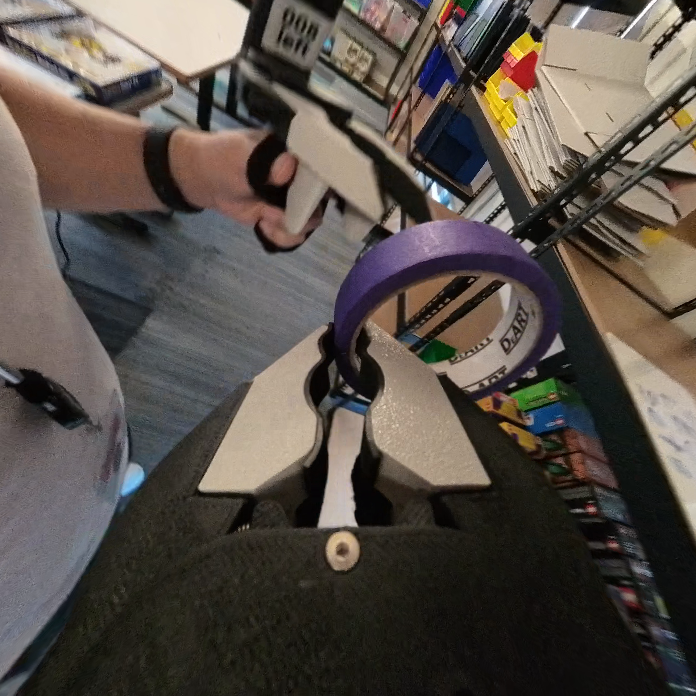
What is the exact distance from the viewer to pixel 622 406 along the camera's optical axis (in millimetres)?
398

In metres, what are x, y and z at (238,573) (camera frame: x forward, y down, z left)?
(0.047, 0.037, 0.018)

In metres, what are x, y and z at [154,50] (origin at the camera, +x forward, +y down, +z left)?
(1.066, -1.085, 0.706)

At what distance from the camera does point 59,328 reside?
21.1 centimetres

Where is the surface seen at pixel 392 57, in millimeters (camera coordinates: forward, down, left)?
(4545, -4517, -691)

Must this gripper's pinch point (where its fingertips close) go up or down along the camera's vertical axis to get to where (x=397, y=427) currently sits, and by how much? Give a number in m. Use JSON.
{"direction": "down", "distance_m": 0.034}

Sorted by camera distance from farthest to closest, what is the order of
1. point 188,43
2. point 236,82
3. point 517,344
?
point 188,43 → point 236,82 → point 517,344

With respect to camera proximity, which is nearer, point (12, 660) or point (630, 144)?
point (12, 660)

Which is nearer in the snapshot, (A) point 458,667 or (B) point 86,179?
(A) point 458,667

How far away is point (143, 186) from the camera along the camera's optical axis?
25.5 centimetres

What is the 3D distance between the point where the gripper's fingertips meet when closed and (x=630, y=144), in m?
0.80

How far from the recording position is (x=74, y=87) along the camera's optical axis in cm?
81.7

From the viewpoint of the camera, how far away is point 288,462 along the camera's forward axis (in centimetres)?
6.9

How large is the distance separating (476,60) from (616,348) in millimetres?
2118

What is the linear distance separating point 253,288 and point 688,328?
177.2 centimetres

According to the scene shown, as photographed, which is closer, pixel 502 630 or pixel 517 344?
pixel 502 630

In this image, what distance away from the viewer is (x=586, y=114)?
0.72 m

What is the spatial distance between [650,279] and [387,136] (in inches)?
157.54

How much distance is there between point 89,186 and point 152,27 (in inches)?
59.62

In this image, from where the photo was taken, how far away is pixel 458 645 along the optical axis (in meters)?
0.04

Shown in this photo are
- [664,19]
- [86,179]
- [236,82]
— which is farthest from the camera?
[664,19]

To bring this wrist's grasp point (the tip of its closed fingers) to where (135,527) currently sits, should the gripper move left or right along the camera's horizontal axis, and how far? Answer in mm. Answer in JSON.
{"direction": "left", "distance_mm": 40}

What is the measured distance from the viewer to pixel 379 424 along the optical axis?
79 millimetres

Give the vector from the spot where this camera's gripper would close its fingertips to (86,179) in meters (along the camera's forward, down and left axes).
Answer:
(0.099, -0.132, 0.225)

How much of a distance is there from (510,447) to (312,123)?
6.04 inches

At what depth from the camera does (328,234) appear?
7.545 ft

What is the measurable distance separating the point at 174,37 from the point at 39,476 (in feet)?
5.69
